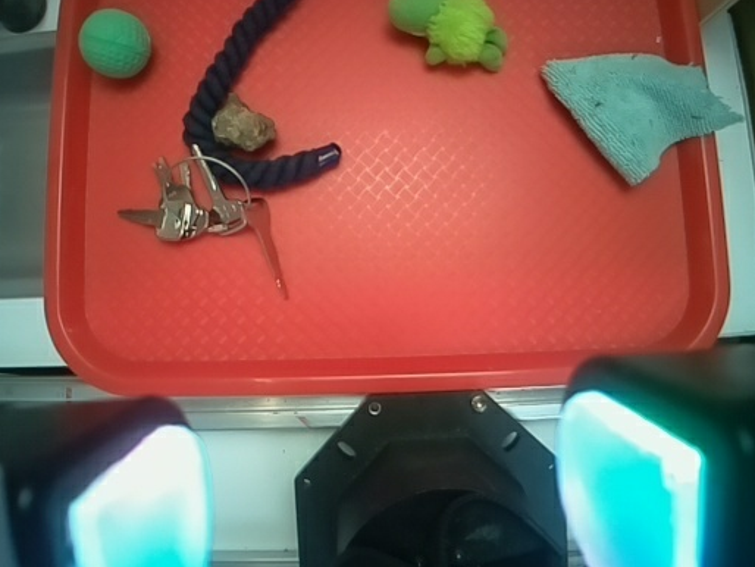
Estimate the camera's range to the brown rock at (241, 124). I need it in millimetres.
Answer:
I'd estimate 276 mm.
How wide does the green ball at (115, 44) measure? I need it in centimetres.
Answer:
roughly 4.4 cm
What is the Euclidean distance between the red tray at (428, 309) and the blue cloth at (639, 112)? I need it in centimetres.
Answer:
I'd say 17.9 cm.
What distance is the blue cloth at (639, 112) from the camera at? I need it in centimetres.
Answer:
The camera is 29.3 cm from the blue cloth at (639, 112).
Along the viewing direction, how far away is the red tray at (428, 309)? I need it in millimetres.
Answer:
Roughly 299 mm.
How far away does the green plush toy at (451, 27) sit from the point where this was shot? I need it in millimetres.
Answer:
Roughly 281 mm.
